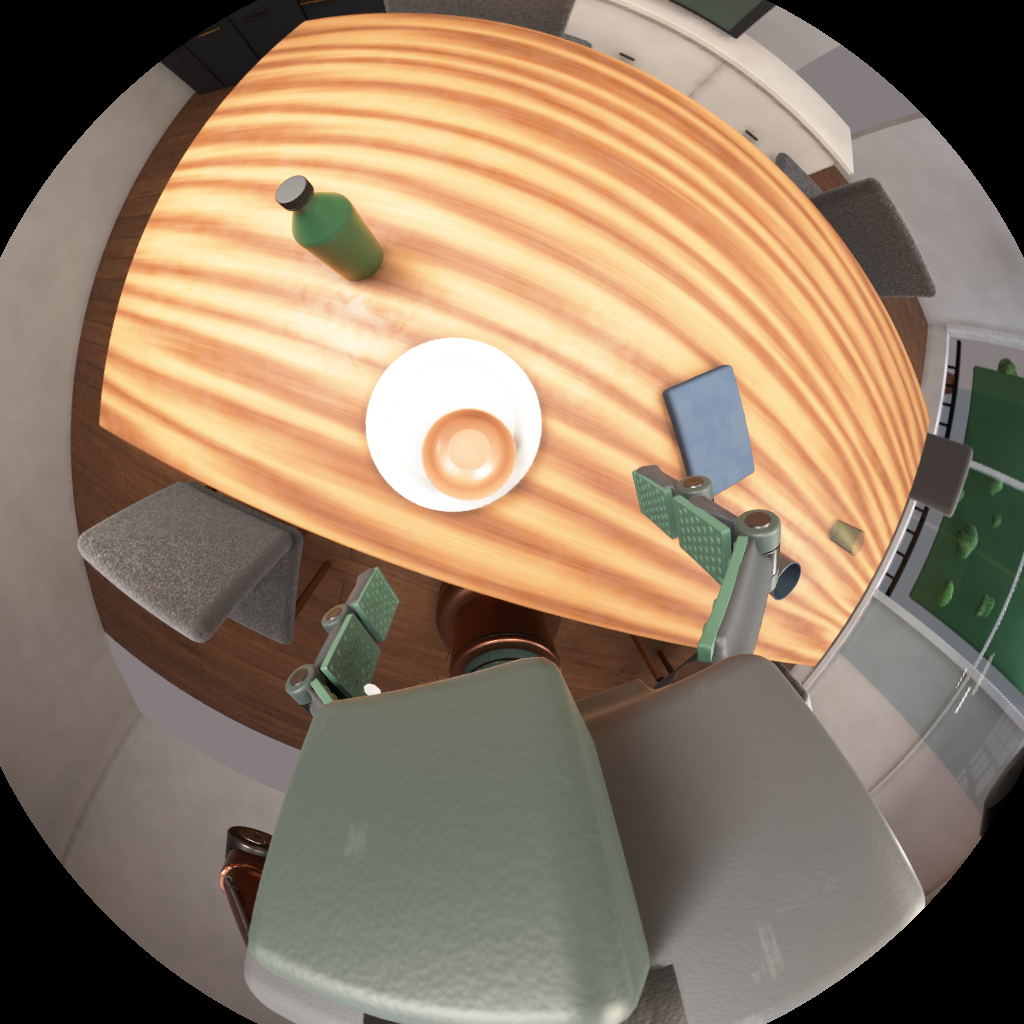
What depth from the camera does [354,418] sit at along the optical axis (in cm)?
44.0

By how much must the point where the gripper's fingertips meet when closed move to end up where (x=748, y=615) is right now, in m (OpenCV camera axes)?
(0.061, 0.012, -0.102)

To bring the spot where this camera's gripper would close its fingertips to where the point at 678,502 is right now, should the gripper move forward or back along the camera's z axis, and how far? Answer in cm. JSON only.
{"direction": "back", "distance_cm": 5.1}

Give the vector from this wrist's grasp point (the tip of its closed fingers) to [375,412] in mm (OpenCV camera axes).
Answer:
(-182, -148, 254)

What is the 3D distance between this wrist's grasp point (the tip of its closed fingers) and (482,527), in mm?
349

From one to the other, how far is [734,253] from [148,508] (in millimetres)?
1333

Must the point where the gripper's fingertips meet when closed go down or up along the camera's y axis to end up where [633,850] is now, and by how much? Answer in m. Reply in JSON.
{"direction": "down", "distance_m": 0.023}

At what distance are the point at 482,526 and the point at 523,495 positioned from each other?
0.254 feet

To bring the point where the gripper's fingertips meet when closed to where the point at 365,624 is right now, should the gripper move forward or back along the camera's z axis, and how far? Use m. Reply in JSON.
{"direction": "back", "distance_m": 0.026}

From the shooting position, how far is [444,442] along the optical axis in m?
0.453

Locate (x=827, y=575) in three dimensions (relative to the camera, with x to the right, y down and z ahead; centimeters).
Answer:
(90.4, 18.2, 68.3)

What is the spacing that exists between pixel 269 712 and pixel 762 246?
3.151m

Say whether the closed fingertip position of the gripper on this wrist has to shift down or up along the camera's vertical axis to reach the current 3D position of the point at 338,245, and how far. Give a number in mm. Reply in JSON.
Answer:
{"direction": "up", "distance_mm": 292}

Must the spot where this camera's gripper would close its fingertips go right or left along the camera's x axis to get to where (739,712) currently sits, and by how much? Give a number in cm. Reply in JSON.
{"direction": "right", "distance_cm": 3.2}

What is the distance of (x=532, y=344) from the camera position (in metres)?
0.432

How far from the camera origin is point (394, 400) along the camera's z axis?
43.1 cm

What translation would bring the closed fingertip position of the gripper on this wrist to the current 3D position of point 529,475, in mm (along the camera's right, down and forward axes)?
(27, -67, 325)

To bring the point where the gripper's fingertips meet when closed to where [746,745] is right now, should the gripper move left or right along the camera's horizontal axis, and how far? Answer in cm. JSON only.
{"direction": "right", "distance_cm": 3.1}

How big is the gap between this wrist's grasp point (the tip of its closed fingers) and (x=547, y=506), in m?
0.350

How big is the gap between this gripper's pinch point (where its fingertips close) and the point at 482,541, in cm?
35.8
